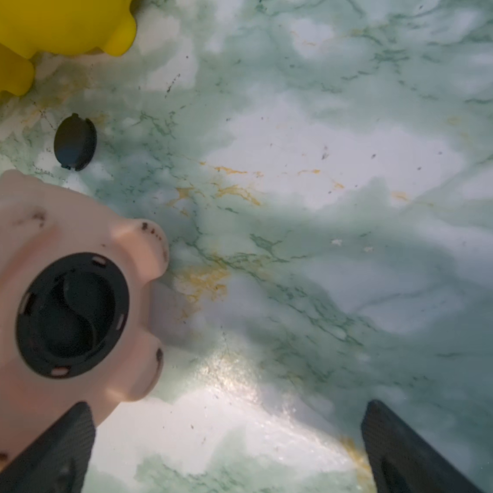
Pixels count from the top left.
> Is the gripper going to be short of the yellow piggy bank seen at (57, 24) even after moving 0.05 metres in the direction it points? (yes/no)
Yes
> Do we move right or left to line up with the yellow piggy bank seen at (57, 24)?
I'd say left.
